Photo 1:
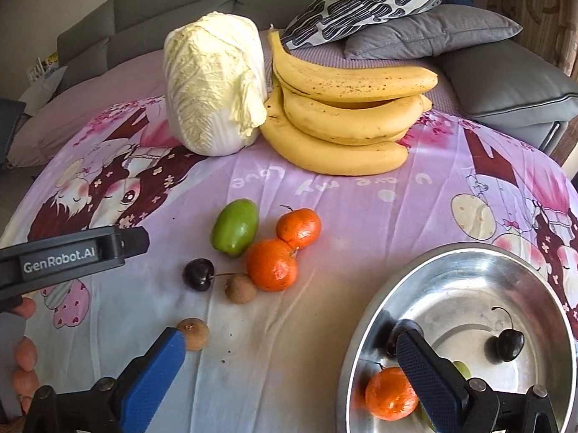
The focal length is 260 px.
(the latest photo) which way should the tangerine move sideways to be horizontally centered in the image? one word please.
left
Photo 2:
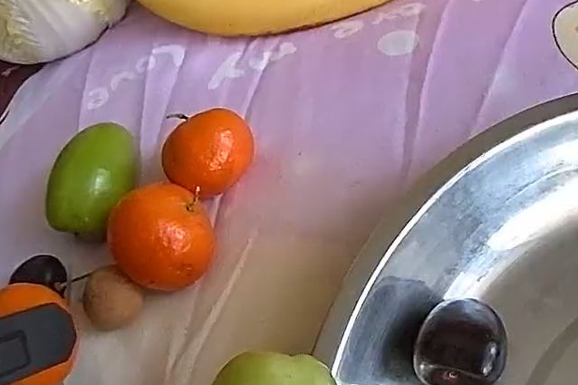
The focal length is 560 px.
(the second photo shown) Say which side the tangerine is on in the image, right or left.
left
